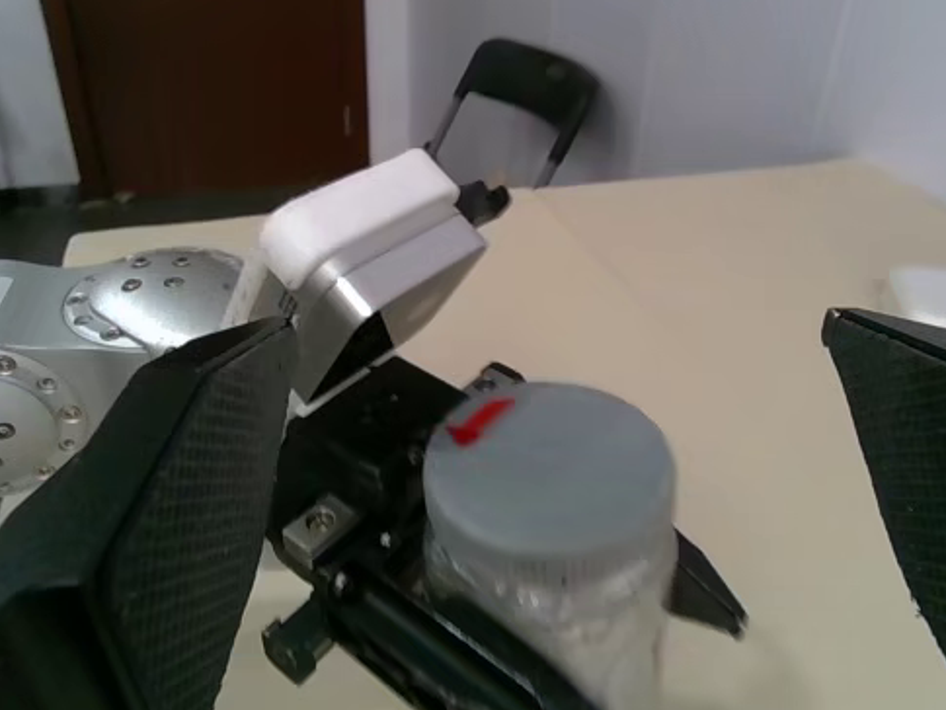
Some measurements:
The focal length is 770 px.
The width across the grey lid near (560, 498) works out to forty-seven millimetres.
